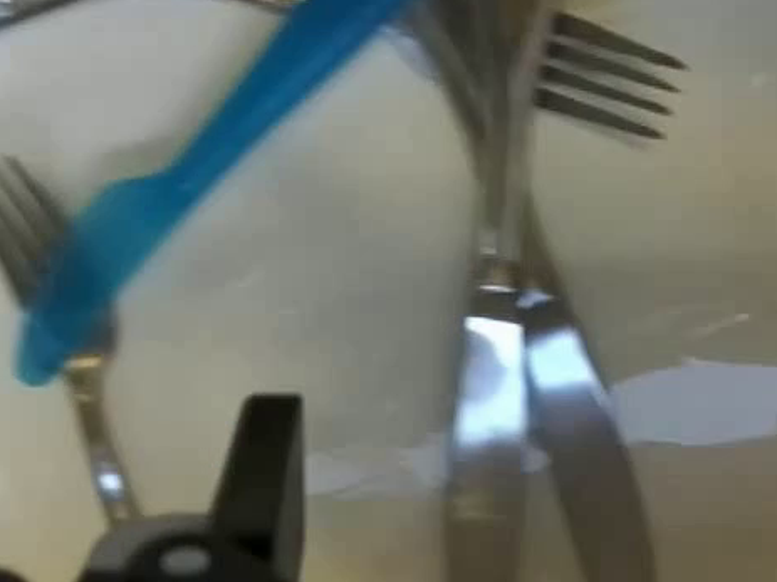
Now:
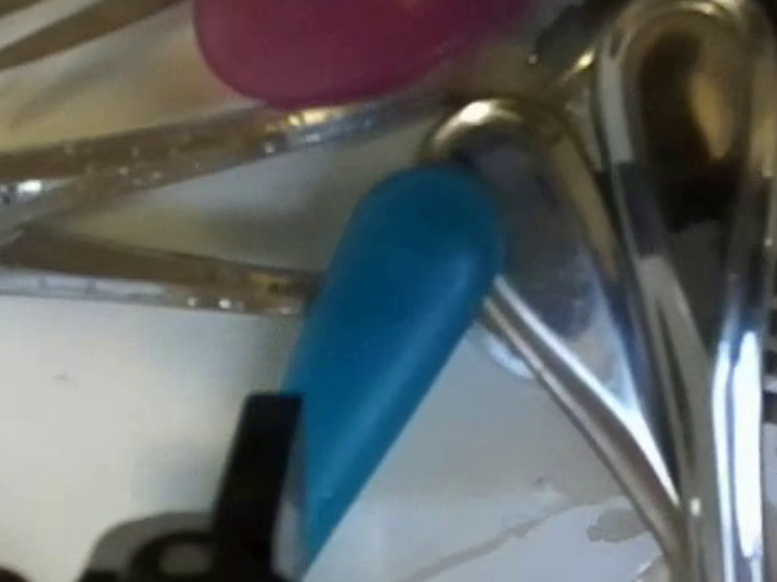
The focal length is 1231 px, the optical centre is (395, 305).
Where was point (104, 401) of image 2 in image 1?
[124, 43]
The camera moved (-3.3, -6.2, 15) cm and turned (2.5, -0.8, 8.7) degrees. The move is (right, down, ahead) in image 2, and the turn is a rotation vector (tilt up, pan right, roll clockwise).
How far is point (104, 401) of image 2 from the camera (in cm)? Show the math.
In image 1: (124, 43)
Lens distortion: small
With the camera's turn undone = (124, 43) rotated by (-2.5, 0.8, -8.7) degrees = (112, 141)
Disparity in y = 141 − 401 = -260 px
Pixels from centre = 141 − 305 = -164 px
Depth = (focal length × move down − pixels from centre × move ahead) / disparity = (1231 × (-6.2) − (-164) × 15) / (-260) = (-7632.2 − (-2460)) / (-260) = -5172.2 / (-260) = 19.9 cm
